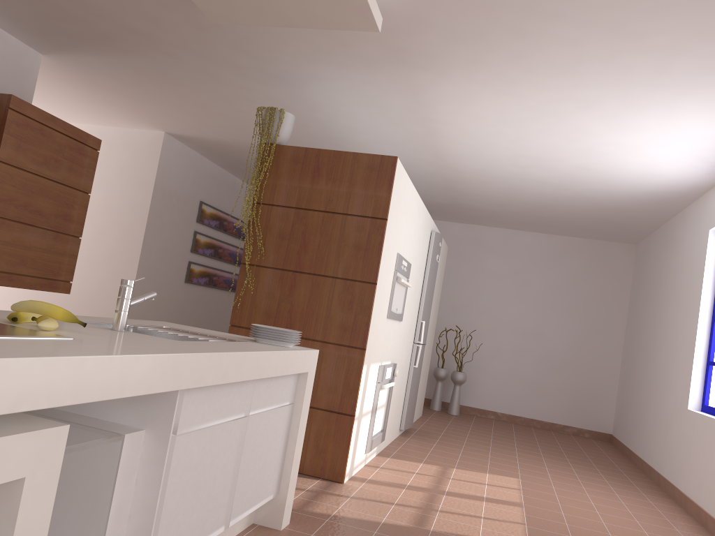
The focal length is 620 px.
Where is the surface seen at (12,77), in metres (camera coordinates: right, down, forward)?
(-2.41, -1.33, 4.31)

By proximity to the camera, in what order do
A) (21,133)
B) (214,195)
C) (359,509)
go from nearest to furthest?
1. (359,509)
2. (21,133)
3. (214,195)

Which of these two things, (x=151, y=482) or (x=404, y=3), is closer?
(x=151, y=482)

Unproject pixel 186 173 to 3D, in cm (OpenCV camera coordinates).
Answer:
(-185, -102, 669)

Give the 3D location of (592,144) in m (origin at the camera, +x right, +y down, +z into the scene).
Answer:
(1.70, -0.90, 4.47)

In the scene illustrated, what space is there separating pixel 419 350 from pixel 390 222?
6.74ft

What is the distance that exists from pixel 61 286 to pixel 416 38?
3.10m

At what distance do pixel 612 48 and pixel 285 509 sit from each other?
8.83 ft

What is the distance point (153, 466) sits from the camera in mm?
1767

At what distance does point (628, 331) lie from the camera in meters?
7.62

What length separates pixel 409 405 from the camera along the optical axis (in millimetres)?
5655

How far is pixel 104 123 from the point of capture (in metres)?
6.27

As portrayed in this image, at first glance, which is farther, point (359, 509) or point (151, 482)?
point (359, 509)

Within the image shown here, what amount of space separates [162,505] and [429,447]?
3803 millimetres

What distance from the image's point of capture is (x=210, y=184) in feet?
23.8

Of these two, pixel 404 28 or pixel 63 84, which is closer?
pixel 404 28

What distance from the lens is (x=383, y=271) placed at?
391cm

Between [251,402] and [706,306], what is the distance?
4.10m

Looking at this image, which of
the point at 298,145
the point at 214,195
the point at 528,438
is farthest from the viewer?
the point at 214,195

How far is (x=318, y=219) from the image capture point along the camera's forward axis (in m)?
3.88

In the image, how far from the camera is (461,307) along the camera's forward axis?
828 cm

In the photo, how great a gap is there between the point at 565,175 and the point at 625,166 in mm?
597

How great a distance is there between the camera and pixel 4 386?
1.07m
